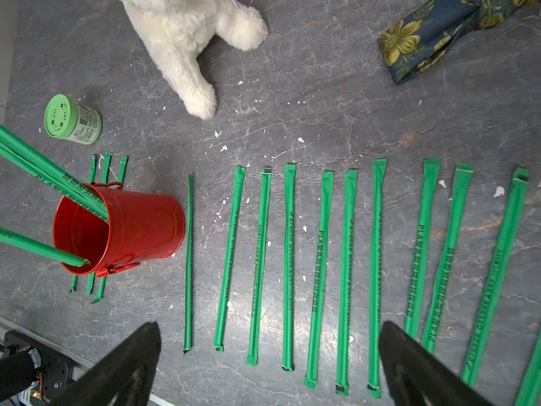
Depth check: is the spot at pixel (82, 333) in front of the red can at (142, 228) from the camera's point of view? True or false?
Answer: false
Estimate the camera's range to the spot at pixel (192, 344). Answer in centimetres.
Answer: 32.5 cm
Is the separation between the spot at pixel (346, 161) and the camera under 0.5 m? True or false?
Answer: true
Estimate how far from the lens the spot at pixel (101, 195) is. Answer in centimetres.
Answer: 24.3 cm
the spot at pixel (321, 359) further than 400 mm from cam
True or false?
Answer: false
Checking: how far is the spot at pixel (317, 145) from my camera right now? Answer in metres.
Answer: 0.282 m
